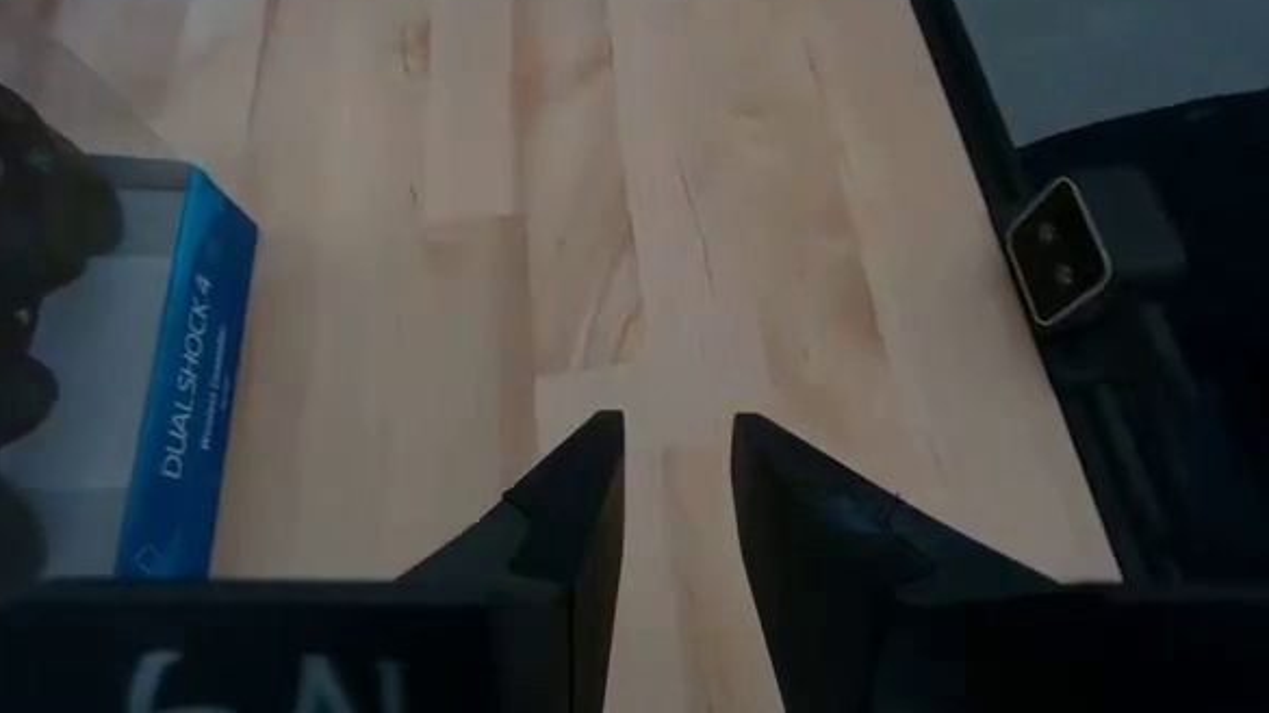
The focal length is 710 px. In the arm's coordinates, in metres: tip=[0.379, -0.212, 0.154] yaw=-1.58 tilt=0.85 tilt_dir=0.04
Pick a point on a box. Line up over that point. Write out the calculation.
Box: pixel (90, 243)
Going straight down, the gripper lands at: (680, 600)
Error right in the image ≈ -0.200 m
Error up in the image ≈ 0.105 m
Image right, in the arm's axes = (cos(yaw), sin(yaw)) = (cos(-1.58), sin(-1.58)) = (-0.009, -1.000)
Image up, in the arm's axes = (-sin(yaw), cos(yaw)) = (1.000, -0.009)
Move = error right × image right + error up × image up = -0.200 × (-0.009, -1.000) + 0.105 × (1.000, -0.009) = (0.107, 0.199) m
New position = tip + move = (0.379, -0.212) + (0.107, 0.199) = (0.486, -0.013) m
Length of the move = √(0.107² + 0.199²) = 0.226 m
Already lined up (within 0.02 m)? 0.226 ≥ 0.02, so no
